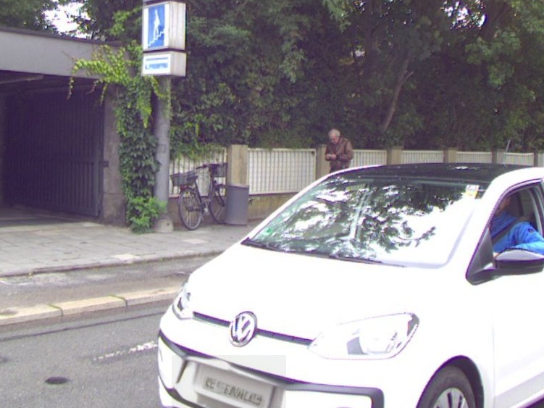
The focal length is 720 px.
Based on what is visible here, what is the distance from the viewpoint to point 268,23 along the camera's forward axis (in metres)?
13.9

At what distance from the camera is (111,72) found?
37.4 ft

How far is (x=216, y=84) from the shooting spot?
43.7ft

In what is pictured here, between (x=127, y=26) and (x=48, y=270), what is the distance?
5.08 meters

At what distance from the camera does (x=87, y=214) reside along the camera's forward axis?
12746mm

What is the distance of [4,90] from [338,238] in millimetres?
11496

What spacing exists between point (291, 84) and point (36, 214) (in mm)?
5725

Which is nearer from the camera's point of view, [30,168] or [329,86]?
[30,168]

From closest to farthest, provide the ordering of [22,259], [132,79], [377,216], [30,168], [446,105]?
[377,216] → [22,259] → [132,79] → [30,168] → [446,105]

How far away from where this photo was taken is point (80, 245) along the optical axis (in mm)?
10192

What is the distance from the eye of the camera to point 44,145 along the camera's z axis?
1343cm

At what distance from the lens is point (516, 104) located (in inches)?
882

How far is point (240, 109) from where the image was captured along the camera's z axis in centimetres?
1415

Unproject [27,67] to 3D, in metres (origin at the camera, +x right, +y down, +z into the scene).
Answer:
(-3.66, -1.95, 10.28)

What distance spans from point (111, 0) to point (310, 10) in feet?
13.5

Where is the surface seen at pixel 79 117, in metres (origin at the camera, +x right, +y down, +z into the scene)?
(-3.48, -1.50, 12.62)

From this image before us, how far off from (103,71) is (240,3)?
10.5ft

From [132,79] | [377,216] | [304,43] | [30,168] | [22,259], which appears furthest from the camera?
[304,43]

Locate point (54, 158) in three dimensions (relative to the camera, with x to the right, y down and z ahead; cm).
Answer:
(-414, -82, 1327)

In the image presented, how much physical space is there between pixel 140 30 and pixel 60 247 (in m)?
4.12

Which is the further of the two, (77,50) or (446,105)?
(446,105)

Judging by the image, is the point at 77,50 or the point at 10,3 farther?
the point at 10,3

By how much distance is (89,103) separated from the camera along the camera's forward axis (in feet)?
40.7
